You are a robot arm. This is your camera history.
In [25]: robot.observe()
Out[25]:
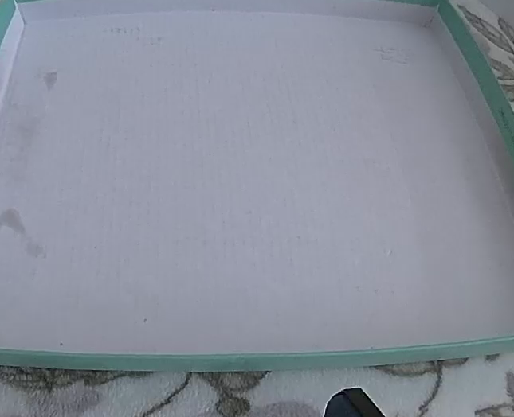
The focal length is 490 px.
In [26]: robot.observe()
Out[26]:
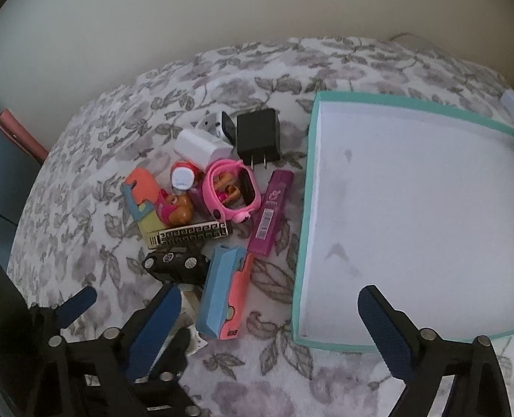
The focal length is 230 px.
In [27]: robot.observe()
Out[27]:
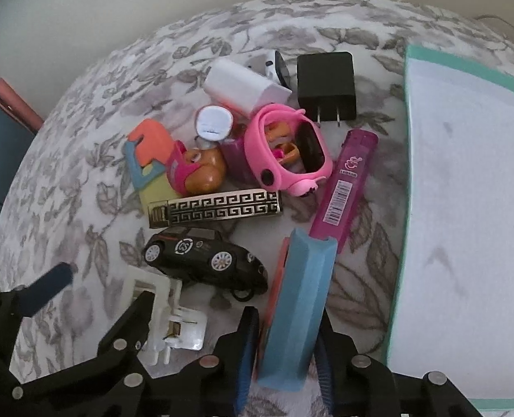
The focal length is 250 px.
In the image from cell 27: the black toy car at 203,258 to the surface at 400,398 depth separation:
6.5 centimeters
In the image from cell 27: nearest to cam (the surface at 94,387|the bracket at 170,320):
The surface at 94,387
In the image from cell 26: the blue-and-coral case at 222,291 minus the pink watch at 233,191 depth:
-6.6 centimeters
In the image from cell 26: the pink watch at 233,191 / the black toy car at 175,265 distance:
8.6 centimeters
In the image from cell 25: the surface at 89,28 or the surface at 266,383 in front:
The surface at 266,383
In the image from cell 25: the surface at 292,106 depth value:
26.7 centimeters
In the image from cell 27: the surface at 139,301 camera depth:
11.9 centimeters
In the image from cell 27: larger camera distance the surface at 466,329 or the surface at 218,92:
The surface at 218,92
